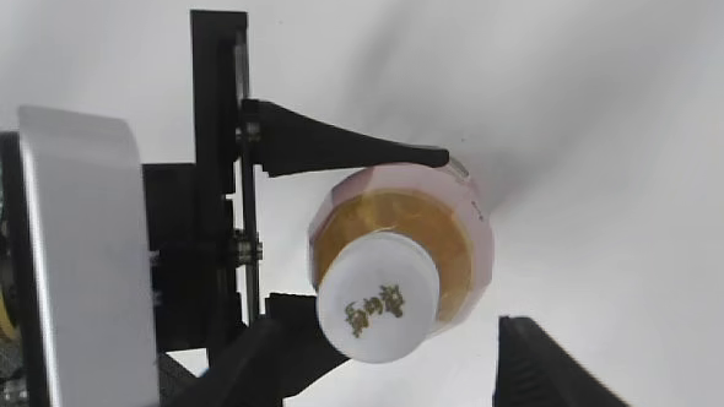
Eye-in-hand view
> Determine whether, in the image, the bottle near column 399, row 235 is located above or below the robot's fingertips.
above
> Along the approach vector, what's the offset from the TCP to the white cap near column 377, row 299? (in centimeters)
3.8 cm
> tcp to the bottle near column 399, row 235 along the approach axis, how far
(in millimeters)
56 mm
